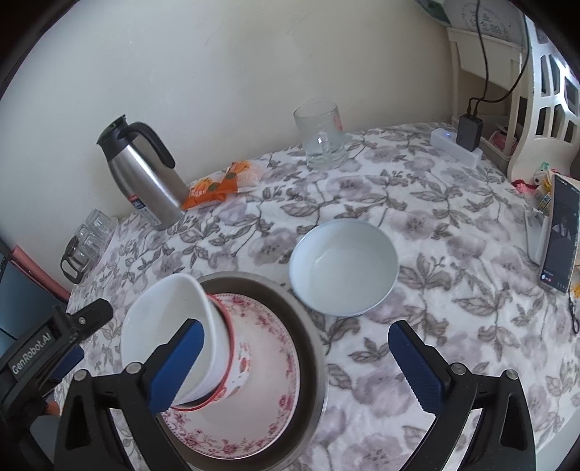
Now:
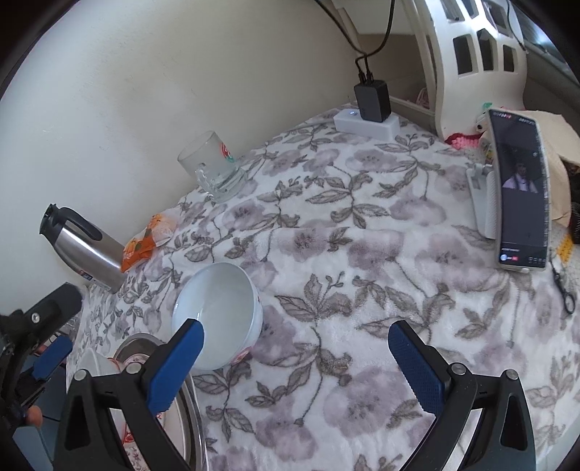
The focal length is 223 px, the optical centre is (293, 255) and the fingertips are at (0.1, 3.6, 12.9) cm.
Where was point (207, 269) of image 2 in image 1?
[336, 223]
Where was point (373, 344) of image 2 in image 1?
[463, 315]
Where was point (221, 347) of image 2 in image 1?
[343, 298]
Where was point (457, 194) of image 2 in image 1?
[517, 225]
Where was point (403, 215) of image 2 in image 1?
[484, 228]
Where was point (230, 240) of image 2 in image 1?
[340, 205]
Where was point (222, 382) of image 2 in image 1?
[322, 337]
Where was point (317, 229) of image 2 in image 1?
[427, 218]
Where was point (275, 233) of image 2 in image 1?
[389, 211]
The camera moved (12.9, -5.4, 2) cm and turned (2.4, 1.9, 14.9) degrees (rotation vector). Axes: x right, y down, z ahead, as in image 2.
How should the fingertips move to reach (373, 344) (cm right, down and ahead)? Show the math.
Match in image 1: (463, 315)
Lens distortion: too large to triangulate
Estimated depth ≈ 17.8 cm
Right of the camera ≈ 7.0 cm
Down from the camera ≈ 7.9 cm
Offset = (right, down, depth) - fingertips = (7.0, 7.9, 17.8) - (0.1, 3.6, 12.9) = (6.9, 4.3, 4.9) cm
Between the fingers? no
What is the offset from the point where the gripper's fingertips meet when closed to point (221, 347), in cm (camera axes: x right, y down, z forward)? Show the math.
Match in image 1: (343, 298)
Lens distortion: significant, but it mostly cancels in the depth
With the camera's turn undone = (343, 298) rotated by (-2.4, -1.9, -14.9) degrees = (346, 294)
Disparity in x = 346 - 221 = 125 px
Pixels from centre = 346 - 293 = 53 px
Depth = (focal length × move right - pixels from centre × move ahead) / disparity = (223 × 12.9 - 53 × 2) / 125 = (2876.7 - 106) / 125 = 2770.7 / 125 = 22.2 cm
Right of the camera ≈ -8.0 cm
Down from the camera ≈ 10.1 cm
Offset = (right, down, depth) - fingertips = (-8.0, 10.1, 22.2) - (0.1, 3.6, 12.9) = (-8.1, 6.5, 9.3) cm
Between the fingers? no
